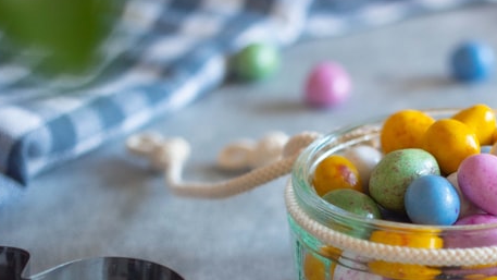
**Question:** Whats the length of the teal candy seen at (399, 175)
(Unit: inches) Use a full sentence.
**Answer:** The maximum extent of the teal candy seen at (399, 175) is roughly 0.7 in.

